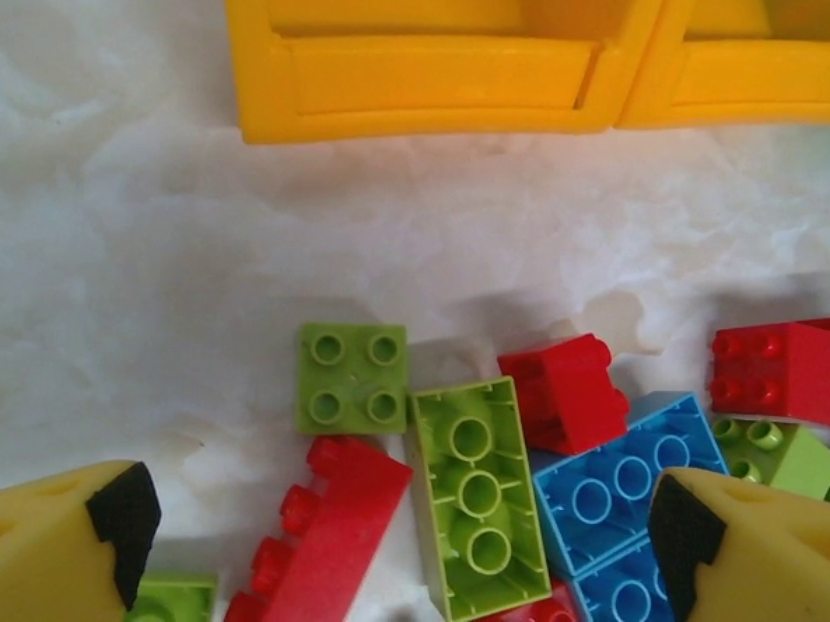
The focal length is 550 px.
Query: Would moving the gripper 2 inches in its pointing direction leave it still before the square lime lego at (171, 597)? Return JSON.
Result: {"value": false}
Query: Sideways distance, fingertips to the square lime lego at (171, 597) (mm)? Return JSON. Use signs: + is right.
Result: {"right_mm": -62}
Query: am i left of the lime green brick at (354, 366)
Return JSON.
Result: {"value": false}
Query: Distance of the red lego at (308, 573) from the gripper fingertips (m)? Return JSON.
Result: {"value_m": 0.065}
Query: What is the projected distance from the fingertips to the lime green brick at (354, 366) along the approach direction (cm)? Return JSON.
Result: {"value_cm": 6.4}
